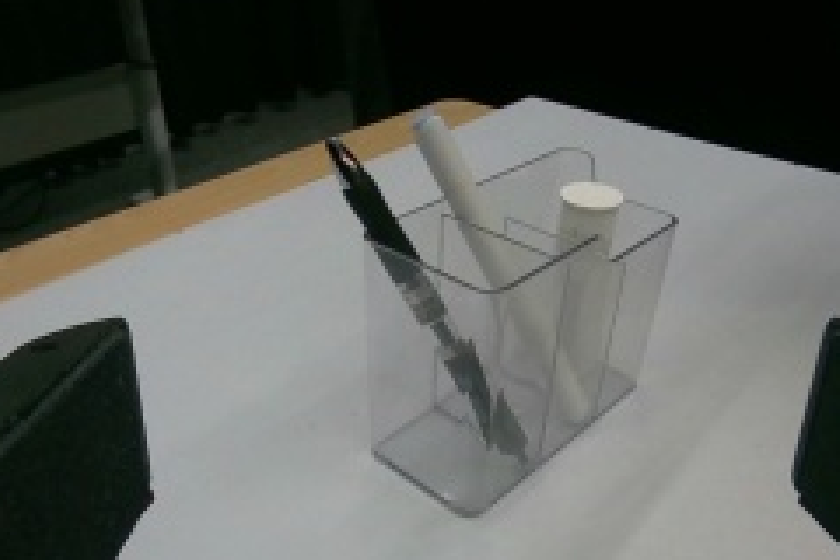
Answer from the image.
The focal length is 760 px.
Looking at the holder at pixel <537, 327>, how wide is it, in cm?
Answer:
14.9
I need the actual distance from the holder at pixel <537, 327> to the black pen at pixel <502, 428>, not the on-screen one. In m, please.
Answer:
0.040
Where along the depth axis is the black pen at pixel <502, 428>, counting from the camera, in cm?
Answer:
27.6
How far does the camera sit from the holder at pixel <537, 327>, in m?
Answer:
0.262
